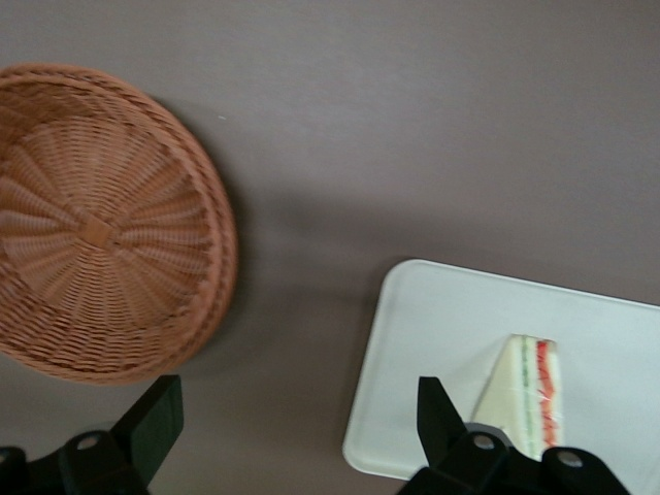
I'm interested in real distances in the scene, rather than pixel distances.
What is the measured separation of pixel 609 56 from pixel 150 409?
1.434 feet

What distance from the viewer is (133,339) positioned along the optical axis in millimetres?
412

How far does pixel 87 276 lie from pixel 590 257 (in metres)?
0.509

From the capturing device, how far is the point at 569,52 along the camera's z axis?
0.350 m

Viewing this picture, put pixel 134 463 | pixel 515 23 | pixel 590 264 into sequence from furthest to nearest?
pixel 590 264
pixel 515 23
pixel 134 463

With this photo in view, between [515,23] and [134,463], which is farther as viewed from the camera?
[515,23]

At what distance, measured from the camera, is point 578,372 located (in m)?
0.432

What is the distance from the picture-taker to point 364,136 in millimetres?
375

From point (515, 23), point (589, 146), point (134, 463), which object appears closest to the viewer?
point (134, 463)

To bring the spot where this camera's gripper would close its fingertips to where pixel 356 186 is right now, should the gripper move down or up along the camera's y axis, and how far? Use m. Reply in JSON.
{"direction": "up", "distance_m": 0.117}

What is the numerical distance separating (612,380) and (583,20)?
36.2 centimetres

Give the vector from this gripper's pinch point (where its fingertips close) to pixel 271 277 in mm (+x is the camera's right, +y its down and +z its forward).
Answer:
(-51, -26, 252)

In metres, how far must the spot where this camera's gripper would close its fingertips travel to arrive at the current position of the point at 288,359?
0.287

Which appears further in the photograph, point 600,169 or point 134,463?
point 600,169

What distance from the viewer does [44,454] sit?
48.7cm

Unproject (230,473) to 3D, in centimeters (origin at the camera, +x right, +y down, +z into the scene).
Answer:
(-12.5, 27.0, 48.5)

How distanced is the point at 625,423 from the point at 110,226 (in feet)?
1.929

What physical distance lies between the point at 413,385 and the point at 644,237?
0.276 m

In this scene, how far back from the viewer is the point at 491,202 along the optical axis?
1.271 ft

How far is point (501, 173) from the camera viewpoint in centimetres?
38.0

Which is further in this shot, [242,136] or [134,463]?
[242,136]

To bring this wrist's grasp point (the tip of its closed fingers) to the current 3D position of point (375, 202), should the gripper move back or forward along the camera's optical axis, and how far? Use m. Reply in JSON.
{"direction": "forward", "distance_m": 0.228}

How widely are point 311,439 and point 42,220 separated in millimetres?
371

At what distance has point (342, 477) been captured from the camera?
481mm

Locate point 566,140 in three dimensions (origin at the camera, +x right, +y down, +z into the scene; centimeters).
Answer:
(21.8, -10.4, 37.0)

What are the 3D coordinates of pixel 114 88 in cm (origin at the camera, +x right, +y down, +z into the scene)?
(-17.3, -13.1, 31.6)

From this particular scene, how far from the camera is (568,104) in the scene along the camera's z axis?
36.2 cm
